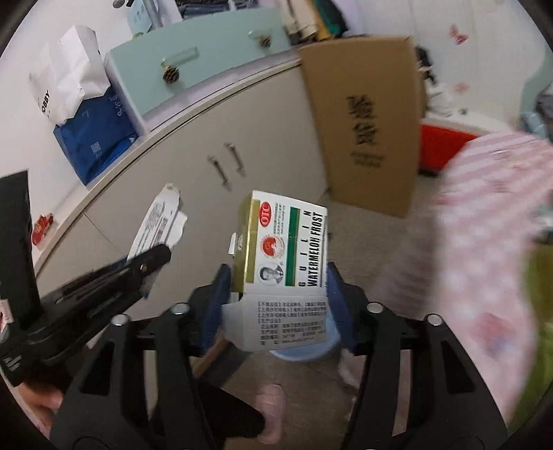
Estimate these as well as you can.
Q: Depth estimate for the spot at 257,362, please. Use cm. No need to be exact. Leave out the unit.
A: 69
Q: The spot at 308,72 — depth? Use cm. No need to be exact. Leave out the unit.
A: 71
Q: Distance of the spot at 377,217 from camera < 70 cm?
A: no
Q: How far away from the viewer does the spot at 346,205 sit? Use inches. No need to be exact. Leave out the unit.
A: 44
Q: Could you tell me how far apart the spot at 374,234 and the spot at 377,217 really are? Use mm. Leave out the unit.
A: 114
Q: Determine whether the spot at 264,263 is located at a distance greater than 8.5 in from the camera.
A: no
